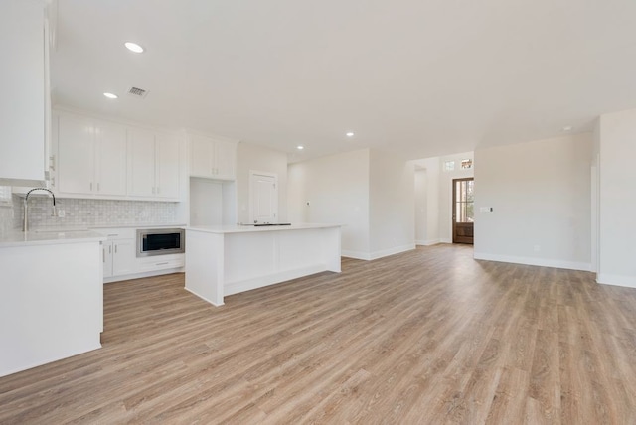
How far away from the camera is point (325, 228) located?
4.86 metres

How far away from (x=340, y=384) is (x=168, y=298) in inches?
107

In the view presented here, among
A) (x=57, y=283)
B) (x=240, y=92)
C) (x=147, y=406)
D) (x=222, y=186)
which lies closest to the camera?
(x=147, y=406)

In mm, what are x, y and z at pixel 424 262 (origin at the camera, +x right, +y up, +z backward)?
(2359, -1108, -5918)

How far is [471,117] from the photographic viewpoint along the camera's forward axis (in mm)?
4230

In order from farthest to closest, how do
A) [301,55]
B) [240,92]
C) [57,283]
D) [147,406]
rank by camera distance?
[240,92] > [301,55] > [57,283] > [147,406]

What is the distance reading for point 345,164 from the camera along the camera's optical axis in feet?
22.1

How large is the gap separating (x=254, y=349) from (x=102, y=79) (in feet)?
11.3

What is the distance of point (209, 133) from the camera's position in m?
5.13

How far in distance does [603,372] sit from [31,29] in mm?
4660

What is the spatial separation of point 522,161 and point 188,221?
697cm

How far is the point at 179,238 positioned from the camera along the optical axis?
4859mm

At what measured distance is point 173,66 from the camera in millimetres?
2797

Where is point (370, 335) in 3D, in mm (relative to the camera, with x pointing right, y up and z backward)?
(480, -1129, -2465)

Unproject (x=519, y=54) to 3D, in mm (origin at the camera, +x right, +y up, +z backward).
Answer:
(1913, 1506, -2547)

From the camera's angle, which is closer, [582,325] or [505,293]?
[582,325]

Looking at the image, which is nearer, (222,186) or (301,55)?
(301,55)

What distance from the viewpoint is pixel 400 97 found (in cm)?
354

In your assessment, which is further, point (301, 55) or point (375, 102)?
point (375, 102)

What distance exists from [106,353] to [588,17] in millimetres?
4637

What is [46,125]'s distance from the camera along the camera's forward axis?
1.89m

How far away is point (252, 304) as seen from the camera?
3244mm

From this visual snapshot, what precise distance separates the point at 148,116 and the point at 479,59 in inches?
181
